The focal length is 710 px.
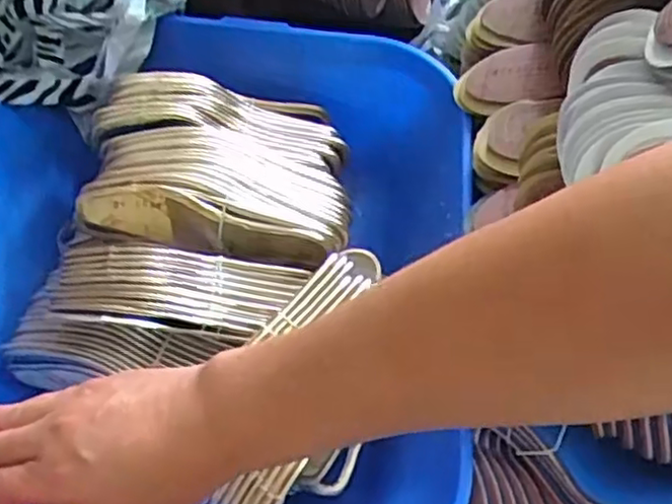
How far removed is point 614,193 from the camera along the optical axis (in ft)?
0.728

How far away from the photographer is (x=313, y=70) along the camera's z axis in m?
0.828

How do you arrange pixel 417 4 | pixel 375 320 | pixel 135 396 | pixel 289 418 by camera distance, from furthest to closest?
pixel 417 4
pixel 135 396
pixel 289 418
pixel 375 320

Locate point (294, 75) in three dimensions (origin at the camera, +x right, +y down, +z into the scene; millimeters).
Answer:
(-49, -207, 833)

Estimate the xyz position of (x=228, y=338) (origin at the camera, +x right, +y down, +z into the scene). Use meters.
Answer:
(-0.104, 0.083, 0.680)

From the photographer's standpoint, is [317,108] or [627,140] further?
[317,108]

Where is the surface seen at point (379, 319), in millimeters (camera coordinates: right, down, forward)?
(17, 26, 273)

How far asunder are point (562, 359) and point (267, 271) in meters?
0.483

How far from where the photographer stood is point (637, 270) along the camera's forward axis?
8.47 inches

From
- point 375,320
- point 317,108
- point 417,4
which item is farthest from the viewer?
point 417,4

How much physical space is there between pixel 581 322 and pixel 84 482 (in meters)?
0.227

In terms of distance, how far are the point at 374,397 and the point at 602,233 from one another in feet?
0.368

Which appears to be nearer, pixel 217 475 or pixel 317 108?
pixel 217 475

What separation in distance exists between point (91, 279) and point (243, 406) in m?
0.405

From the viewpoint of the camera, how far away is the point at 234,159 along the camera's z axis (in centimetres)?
73.8

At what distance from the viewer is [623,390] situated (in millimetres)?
236

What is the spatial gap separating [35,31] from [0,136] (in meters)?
0.117

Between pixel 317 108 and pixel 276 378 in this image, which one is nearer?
pixel 276 378

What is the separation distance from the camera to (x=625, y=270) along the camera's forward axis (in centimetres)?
21.7

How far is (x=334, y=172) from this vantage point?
2.625 feet

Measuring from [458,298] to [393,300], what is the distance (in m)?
0.031

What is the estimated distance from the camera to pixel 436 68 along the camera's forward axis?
30.79 inches

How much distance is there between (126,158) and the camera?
2.339ft
